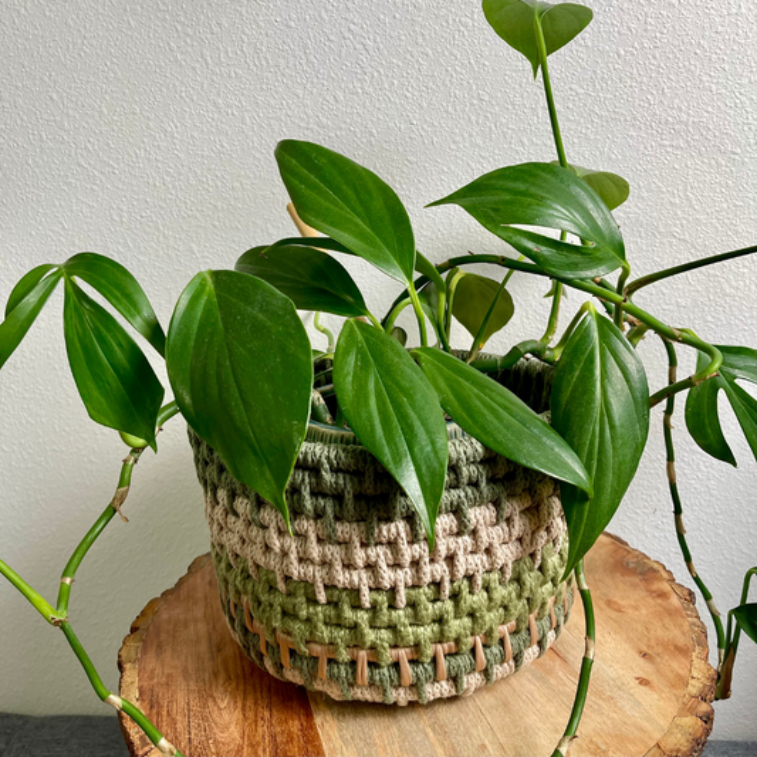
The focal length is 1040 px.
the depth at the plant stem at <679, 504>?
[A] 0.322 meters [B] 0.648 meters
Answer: B
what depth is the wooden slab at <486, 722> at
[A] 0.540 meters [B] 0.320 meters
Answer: A
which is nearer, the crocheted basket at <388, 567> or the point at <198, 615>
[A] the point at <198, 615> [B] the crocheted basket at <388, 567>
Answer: B
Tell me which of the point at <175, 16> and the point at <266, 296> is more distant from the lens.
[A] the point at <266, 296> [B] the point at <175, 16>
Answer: B
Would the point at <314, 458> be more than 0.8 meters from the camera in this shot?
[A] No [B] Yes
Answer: A
